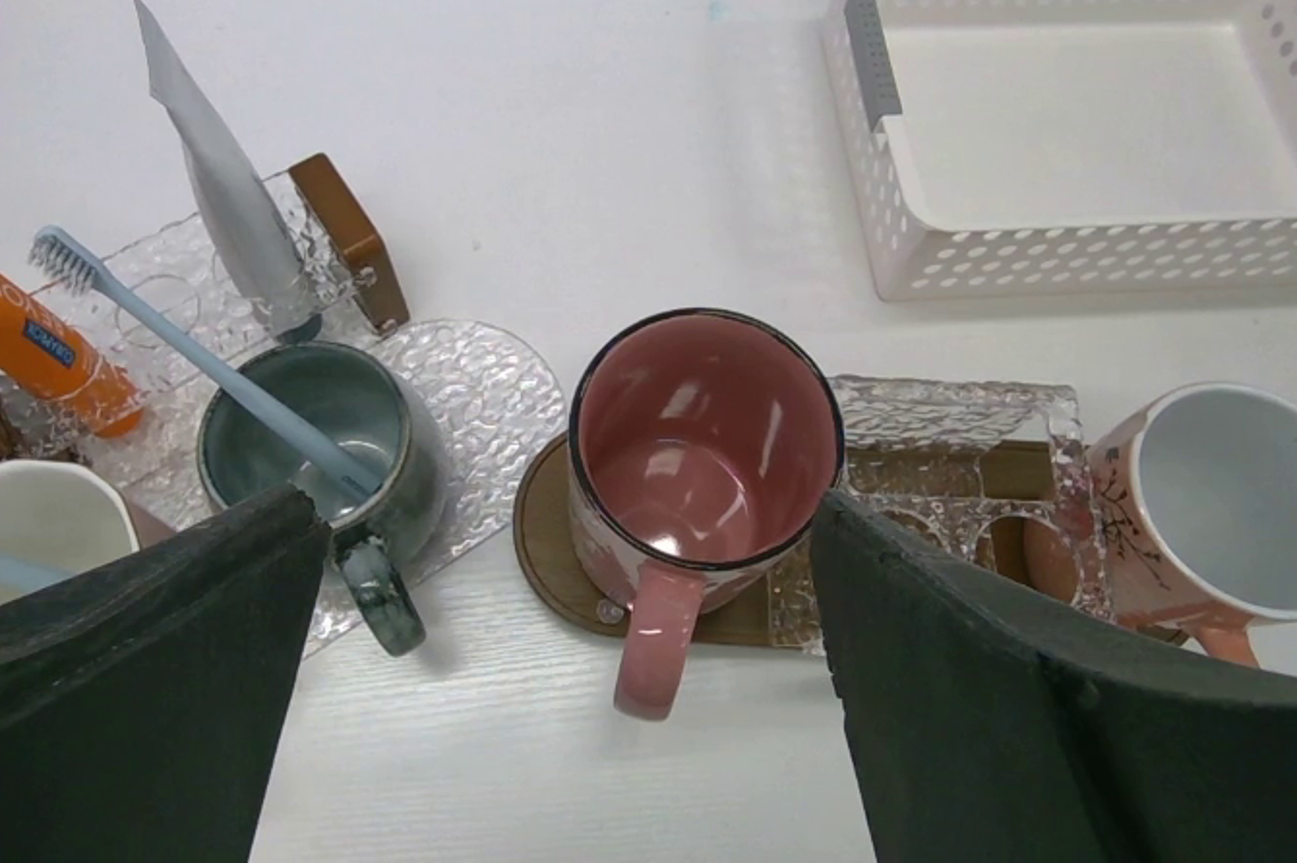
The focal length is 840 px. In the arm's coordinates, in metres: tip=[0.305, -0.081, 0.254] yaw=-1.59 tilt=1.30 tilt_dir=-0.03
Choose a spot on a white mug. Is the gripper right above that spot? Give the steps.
White mug: pixel (31, 509)
Spot straight below the gripper: (570, 664)
Offset right in the picture ~ -0.190 m
Offset up in the picture ~ 0.038 m
Picture right, in the arm's axes = (cos(yaw), sin(yaw)) = (cos(-1.59), sin(-1.59)) = (-0.019, -1.000)
Picture up, in the arm's axes = (-sin(yaw), cos(yaw)) = (1.000, -0.019)
Move = offset right * picture right + offset up * picture up = -0.190 * (-0.019, -1.000) + 0.038 * (1.000, -0.019) = (0.042, 0.189) m
Goal = tip + move = (0.305, -0.081) + (0.042, 0.189) = (0.347, 0.108) m
Distance to move = sqrt(0.042**2 + 0.189**2) = 0.194 m
Lined up (within 0.02 m)? 0.194 >= 0.02, so no
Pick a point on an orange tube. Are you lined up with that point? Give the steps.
Orange tube: pixel (31, 345)
Spot straight below the gripper: (570, 664)
Offset right in the picture ~ -0.206 m
Offset up in the picture ~ 0.103 m
Picture right, in the arm's axes = (cos(yaw), sin(yaw)) = (cos(-1.59), sin(-1.59)) = (-0.019, -1.000)
Picture up, in the arm's axes = (-sin(yaw), cos(yaw)) = (1.000, -0.019)
Move = offset right * picture right + offset up * picture up = -0.206 * (-0.019, -1.000) + 0.103 * (1.000, -0.019) = (0.107, 0.204) m
Goal = tip + move = (0.305, -0.081) + (0.107, 0.204) = (0.412, 0.123) m
Distance to move = sqrt(0.107**2 + 0.204**2) = 0.230 m
Lined up (within 0.02 m)? 0.230 >= 0.02, so no
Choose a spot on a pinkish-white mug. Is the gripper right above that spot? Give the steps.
Pinkish-white mug: pixel (1241, 529)
Spot straight below the gripper: (570, 664)
Offset right in the picture ~ 0.248 m
Offset up in the picture ~ 0.039 m
Picture right, in the arm's axes = (cos(yaw), sin(yaw)) = (cos(-1.59), sin(-1.59)) = (-0.019, -1.000)
Picture up, in the arm's axes = (-sin(yaw), cos(yaw)) = (1.000, -0.019)
Move = offset right * picture right + offset up * picture up = 0.248 * (-0.019, -1.000) + 0.039 * (1.000, -0.019) = (0.034, -0.249) m
Goal = tip + move = (0.305, -0.081) + (0.034, -0.249) = (0.339, -0.330) m
Distance to move = sqrt(0.034**2 + (-0.249)**2) = 0.251 m
Lined up (within 0.02 m)? 0.251 >= 0.02, so no
